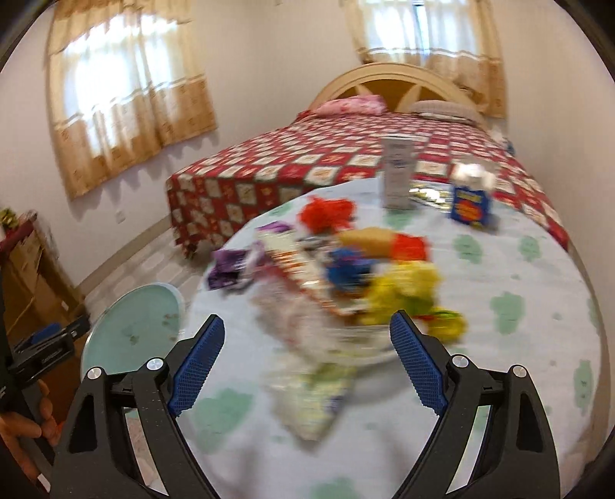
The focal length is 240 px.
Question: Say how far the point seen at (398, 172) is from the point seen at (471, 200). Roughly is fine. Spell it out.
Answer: Thirteen centimetres.

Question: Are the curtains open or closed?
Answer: The curtains are drawn closed, with light showing through them.

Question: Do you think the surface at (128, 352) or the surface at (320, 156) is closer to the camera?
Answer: The surface at (128, 352).

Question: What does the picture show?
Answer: A gripper with dark blue pads reaches toward a pile of colourful crumpled items on a white surface with green shapes, with a bed and curtained windows behind.

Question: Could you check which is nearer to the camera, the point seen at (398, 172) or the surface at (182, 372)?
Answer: The surface at (182, 372).

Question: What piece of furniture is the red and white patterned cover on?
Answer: Bed

